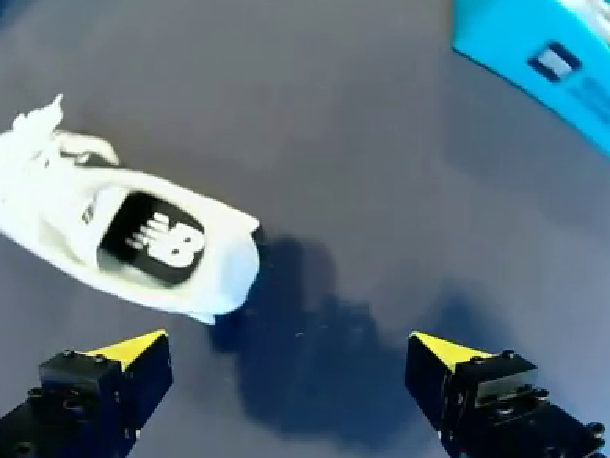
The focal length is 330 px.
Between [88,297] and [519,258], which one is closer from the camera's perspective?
[88,297]

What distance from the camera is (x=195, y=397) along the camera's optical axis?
0.248m

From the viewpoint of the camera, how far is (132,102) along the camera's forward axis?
262 millimetres

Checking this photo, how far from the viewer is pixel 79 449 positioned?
0.047 meters

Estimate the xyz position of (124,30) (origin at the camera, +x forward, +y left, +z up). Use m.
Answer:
(0.266, 0.190, 0.210)

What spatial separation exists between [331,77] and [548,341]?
38.5cm

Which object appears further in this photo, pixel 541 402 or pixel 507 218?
pixel 507 218

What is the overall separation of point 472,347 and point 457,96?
26.0 cm

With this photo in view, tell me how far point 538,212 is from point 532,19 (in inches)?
8.31

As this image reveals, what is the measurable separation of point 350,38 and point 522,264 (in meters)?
0.301

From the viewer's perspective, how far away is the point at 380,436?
266 millimetres

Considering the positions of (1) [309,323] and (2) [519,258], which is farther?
(2) [519,258]

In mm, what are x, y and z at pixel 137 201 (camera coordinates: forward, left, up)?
(230, 128, 20)

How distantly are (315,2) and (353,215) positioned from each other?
0.234m

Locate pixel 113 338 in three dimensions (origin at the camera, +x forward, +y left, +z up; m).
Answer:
(0.243, 0.166, -0.097)

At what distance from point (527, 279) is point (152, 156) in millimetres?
398

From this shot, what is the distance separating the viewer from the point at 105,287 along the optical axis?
170mm

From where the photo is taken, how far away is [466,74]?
1.024ft

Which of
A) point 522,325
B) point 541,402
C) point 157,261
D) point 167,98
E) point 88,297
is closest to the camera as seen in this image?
point 541,402

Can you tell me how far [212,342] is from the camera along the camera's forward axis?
0.255 meters

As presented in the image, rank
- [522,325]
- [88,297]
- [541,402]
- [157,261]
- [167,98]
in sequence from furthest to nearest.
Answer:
[522,325] > [167,98] > [88,297] > [157,261] > [541,402]

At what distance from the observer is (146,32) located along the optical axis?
26.9cm

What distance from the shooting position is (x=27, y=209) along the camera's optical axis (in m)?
0.161
